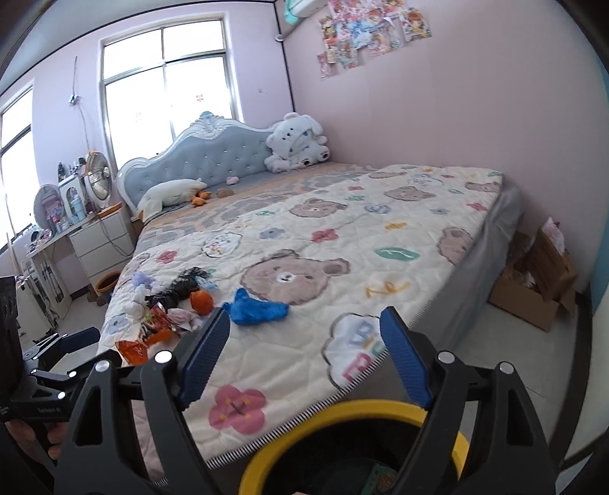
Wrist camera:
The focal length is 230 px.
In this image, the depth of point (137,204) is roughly 174.7 centimetres.
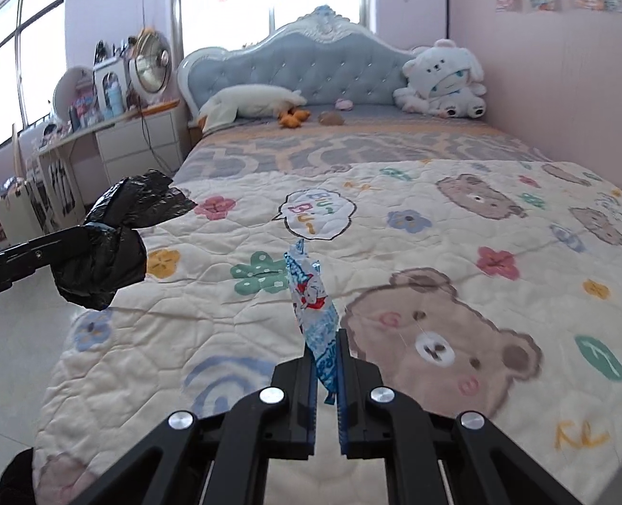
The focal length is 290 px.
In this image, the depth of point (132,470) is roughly 4.3 centimetres.
